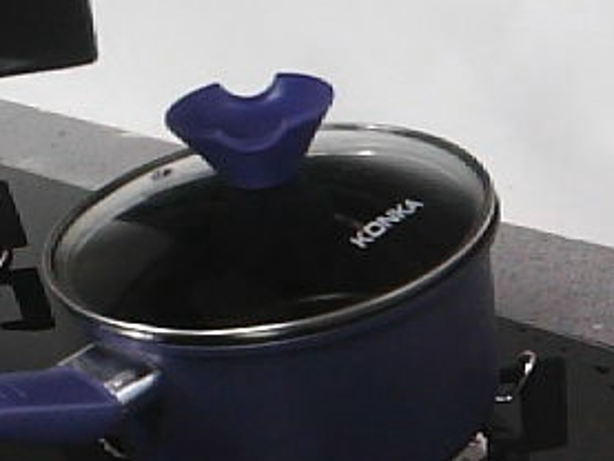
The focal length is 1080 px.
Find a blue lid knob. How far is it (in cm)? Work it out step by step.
Location: (251, 138)
Edges: (248, 97), (262, 186)
Size in pixels = sqrt((262 - 248)^2 + (186 - 97)^2) = 90 px
Actual size: about 3.3 cm
Depth = focal length * actual size / size in pixels = 1080 * 3.3 / 90 = 39.6 cm
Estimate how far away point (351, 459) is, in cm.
37.7
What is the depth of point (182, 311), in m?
0.36
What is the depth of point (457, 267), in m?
0.37
